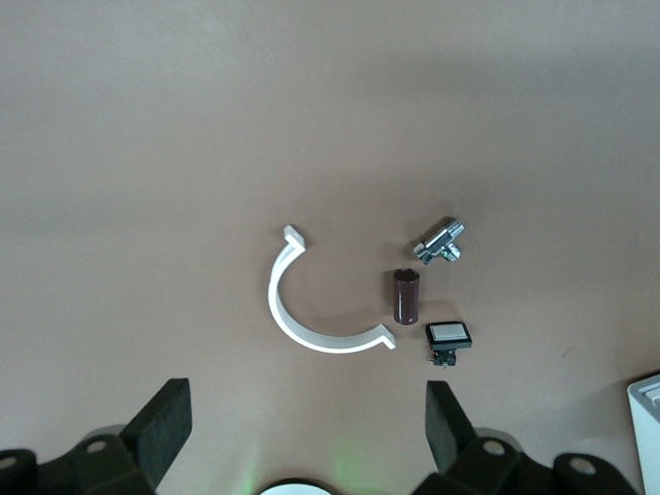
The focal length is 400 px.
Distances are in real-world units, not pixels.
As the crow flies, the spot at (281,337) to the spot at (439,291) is 20.7cm.
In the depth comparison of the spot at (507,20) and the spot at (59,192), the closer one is the spot at (507,20).
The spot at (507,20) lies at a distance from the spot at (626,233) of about 28.1cm.
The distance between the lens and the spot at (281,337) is 50.9cm.
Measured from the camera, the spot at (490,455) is 10.3cm away.
